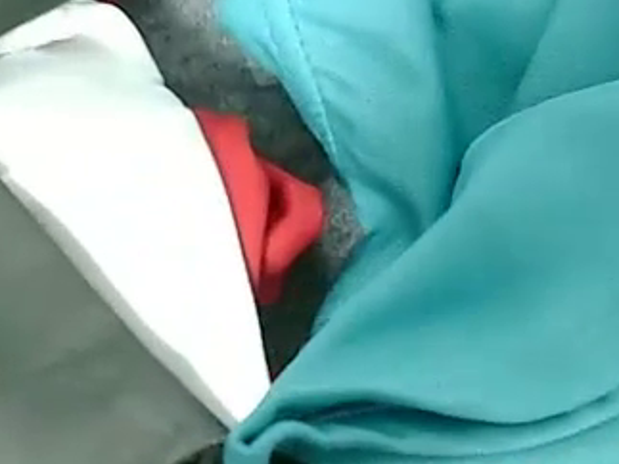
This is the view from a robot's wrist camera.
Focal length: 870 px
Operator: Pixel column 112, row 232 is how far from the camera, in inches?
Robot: 6 in
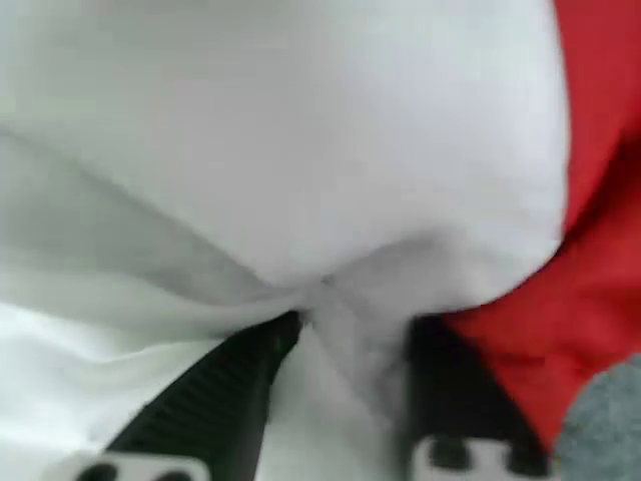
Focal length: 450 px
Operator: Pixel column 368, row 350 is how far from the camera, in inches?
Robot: 7 in
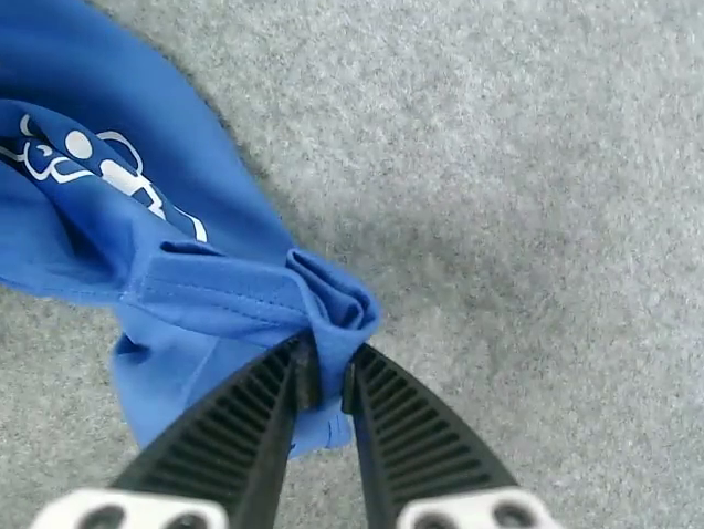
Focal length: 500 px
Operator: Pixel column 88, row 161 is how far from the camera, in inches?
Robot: 8 in
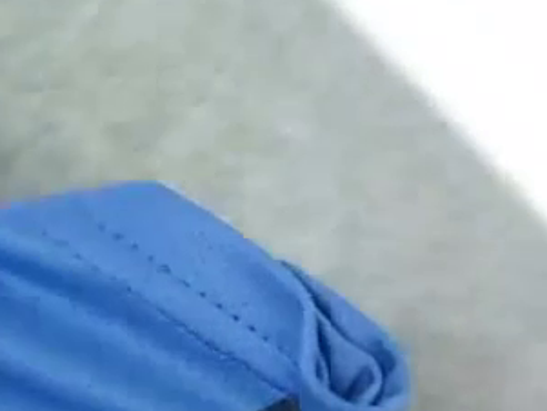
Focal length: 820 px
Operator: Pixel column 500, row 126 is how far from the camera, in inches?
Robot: 16 in
